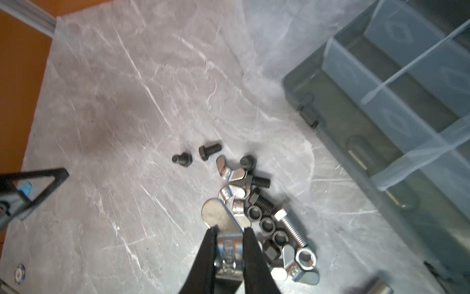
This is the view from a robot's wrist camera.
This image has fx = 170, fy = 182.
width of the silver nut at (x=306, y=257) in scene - 2cm
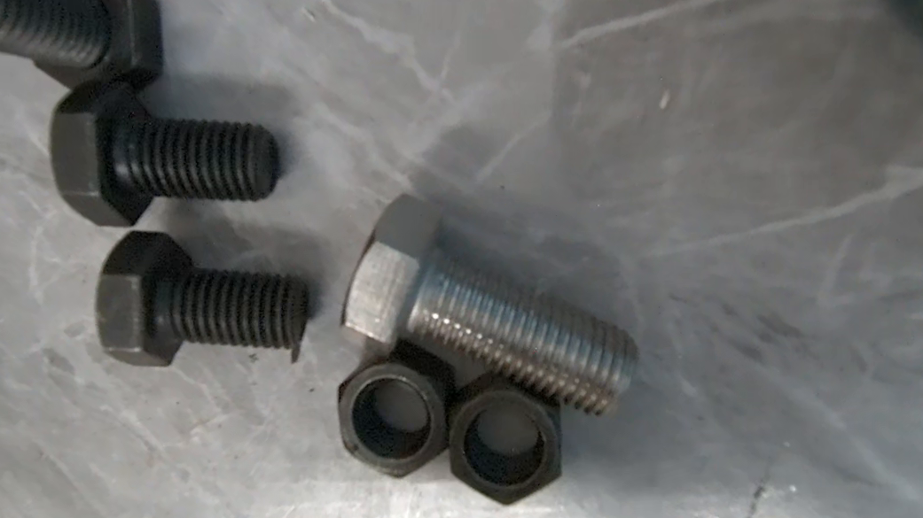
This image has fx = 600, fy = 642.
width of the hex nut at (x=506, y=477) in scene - 2cm
